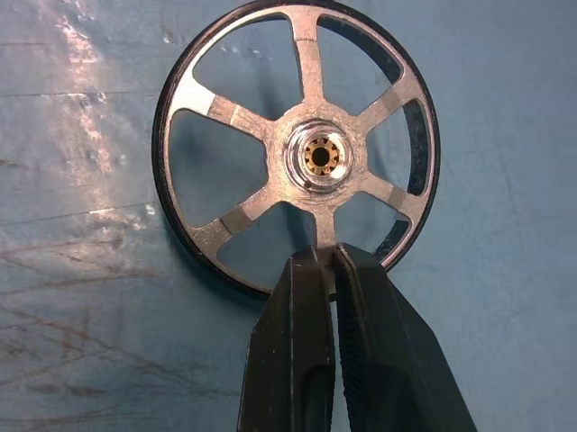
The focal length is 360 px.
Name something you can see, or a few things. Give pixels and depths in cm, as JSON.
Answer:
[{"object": "black-rimmed spoked rotor wheel", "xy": [297, 148], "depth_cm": 9.5}]

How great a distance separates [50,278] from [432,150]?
0.380 feet

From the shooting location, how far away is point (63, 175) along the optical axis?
0.335ft

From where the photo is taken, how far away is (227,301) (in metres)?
0.112

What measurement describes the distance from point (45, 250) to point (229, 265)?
0.170 ft

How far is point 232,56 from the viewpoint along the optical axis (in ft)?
0.429

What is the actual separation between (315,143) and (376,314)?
0.159 ft

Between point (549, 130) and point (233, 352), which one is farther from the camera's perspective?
point (549, 130)

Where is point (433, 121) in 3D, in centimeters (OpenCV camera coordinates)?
(4.5, -2.9, 10.8)

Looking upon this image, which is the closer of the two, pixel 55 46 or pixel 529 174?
pixel 55 46

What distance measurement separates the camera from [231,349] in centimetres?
11.0

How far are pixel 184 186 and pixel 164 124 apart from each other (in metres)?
0.026

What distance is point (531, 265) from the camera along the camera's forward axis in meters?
0.186

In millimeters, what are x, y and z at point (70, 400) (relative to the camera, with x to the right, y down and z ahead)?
(-57, 49, 93)

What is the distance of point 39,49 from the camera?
0.348 ft

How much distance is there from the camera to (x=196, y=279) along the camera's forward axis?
0.110 metres

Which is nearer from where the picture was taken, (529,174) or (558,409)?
(558,409)

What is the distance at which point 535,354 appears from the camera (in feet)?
0.568
